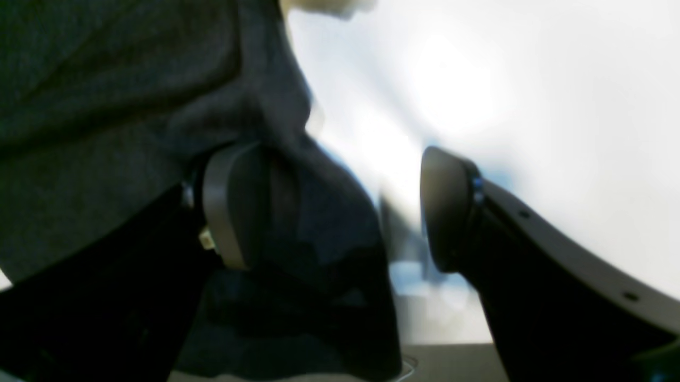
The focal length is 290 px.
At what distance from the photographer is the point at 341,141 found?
0.111 metres

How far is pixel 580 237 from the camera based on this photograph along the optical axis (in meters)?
0.112

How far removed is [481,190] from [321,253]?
57mm

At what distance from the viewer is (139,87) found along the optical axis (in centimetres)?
9.7

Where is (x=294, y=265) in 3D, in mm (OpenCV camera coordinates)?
(-17, 27, 109)

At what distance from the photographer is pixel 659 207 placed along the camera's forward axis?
10.5cm

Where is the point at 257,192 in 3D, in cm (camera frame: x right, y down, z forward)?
(-2.7, 0.0, 9.4)

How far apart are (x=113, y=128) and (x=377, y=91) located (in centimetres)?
9.5

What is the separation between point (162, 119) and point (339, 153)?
0.206 ft

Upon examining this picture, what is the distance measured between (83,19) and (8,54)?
34 millimetres

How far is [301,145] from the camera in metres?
0.099

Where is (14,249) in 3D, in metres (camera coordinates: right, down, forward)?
(-0.139, 0.025, 0.121)

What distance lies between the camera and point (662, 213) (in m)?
0.106

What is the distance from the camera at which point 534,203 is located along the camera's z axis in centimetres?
11.0

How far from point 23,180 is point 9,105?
28 millimetres

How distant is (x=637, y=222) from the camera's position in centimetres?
10.8

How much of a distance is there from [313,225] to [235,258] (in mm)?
30

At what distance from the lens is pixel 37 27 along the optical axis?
0.105m
